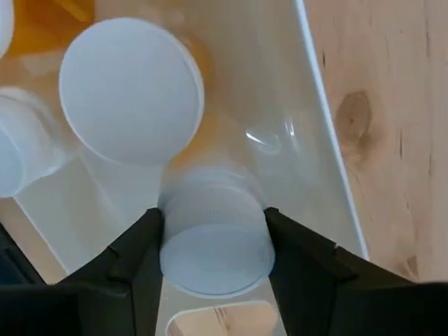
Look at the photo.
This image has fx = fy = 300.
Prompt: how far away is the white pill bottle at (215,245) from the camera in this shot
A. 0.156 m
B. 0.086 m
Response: B

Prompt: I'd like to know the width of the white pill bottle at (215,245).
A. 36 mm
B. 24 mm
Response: A

